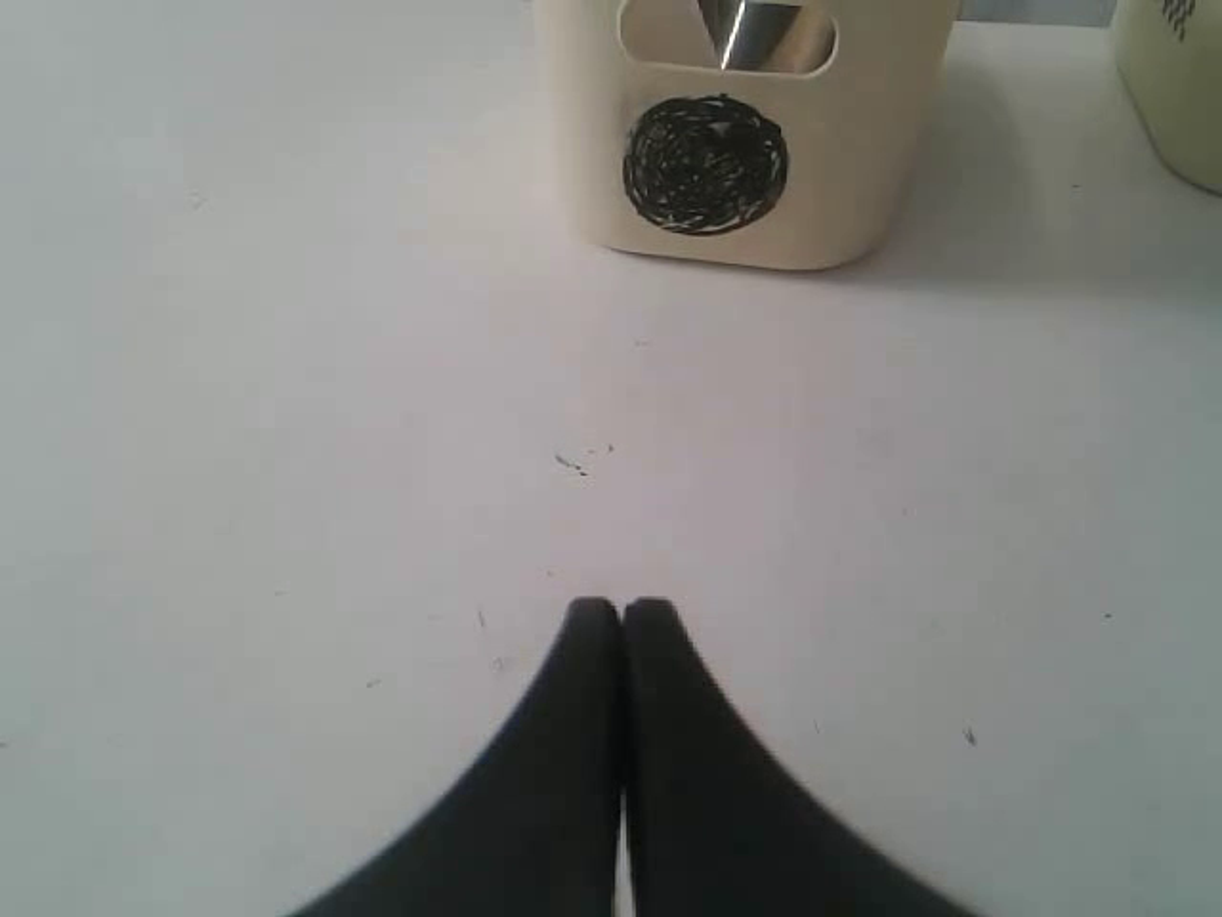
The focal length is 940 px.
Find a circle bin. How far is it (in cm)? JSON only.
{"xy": [690, 157], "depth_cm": 37.9}
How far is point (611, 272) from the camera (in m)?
0.425
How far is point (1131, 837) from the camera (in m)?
0.237
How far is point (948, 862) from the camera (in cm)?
23.2
